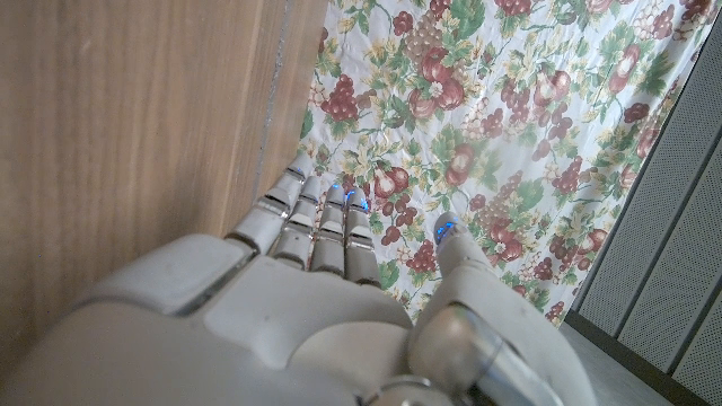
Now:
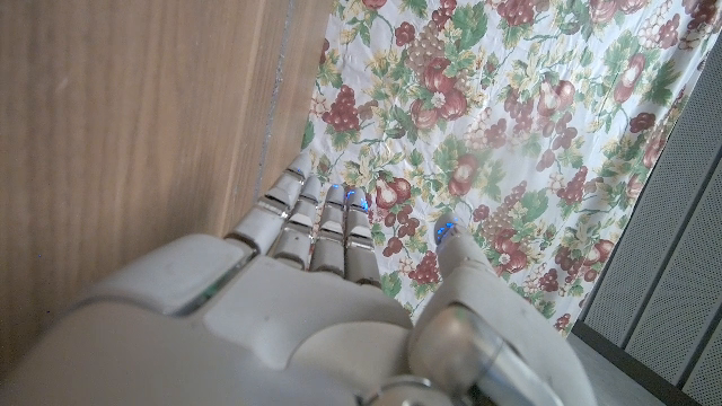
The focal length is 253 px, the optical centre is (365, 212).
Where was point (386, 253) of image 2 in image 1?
[384, 241]
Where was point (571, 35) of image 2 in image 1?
[567, 25]
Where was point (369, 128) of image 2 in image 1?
[367, 117]
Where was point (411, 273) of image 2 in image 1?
[408, 262]
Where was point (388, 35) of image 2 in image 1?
[386, 24]
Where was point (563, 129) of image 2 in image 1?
[559, 119]
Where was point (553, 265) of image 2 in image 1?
[547, 254]
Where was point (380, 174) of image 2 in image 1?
[378, 163]
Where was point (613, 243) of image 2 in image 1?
[606, 232]
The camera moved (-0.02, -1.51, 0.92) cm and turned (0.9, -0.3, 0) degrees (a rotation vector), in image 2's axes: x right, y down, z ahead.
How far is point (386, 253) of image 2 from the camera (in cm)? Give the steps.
Same point in image 1: (384, 241)
Lens distortion: small
Corrected for the turn = (384, 241) rotated by (-0.9, 0.3, 0) degrees = (385, 245)
Parallax in y = 245 - 253 = -8 px, too small to triangulate
Depth by eye ≈ 64.2 cm
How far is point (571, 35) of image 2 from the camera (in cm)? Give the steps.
Same point in image 1: (567, 25)
Lens distortion: small, but non-square pixels can throw off triangulation
Depth by eye ≈ 54.5 cm
